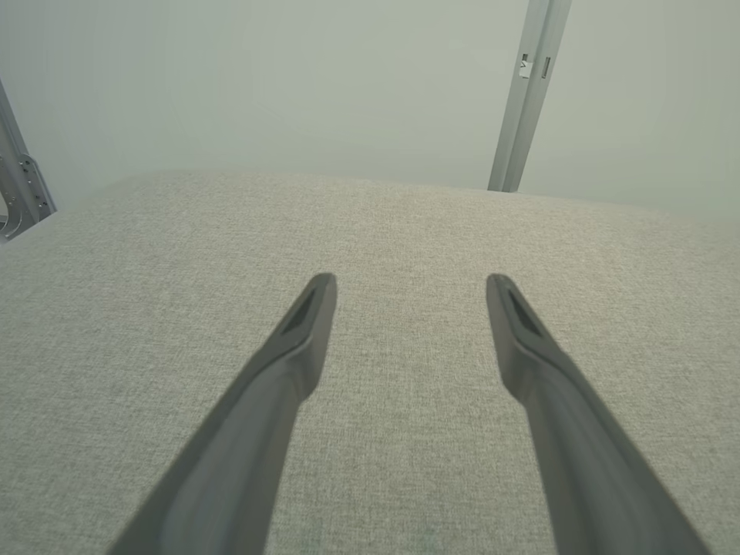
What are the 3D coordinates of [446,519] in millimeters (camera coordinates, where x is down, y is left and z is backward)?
(108, -35, -166)

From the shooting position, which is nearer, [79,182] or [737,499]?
[737,499]

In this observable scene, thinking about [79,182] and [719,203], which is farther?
[79,182]

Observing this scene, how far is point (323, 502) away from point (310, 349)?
0.399ft

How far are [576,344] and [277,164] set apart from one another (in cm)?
69.1

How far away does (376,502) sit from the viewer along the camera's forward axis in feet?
0.56

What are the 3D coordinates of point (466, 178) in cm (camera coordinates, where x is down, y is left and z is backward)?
(-20.7, -20.3, -75.3)

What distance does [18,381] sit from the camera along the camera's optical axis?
0.21 meters

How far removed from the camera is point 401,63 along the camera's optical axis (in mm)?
644

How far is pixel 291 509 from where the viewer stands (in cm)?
17.0

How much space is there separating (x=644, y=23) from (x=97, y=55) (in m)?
0.98

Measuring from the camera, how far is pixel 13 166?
2.620 feet

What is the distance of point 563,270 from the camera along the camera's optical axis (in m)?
0.30

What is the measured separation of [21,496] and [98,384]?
0.06 metres

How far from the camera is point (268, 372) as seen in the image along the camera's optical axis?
77mm

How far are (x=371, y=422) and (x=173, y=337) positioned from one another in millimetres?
134

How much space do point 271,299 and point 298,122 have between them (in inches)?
22.14

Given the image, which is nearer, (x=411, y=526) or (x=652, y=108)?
(x=411, y=526)

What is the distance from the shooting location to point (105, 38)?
67.1 cm

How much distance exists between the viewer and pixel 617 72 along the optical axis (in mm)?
617

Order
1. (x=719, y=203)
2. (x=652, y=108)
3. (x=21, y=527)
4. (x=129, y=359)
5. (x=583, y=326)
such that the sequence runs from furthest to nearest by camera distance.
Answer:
(x=719, y=203) > (x=652, y=108) > (x=583, y=326) > (x=129, y=359) > (x=21, y=527)

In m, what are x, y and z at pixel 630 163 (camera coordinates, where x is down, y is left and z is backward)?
(-0.234, -0.535, -0.706)

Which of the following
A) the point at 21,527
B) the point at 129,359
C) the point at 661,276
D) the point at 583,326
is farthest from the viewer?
the point at 661,276
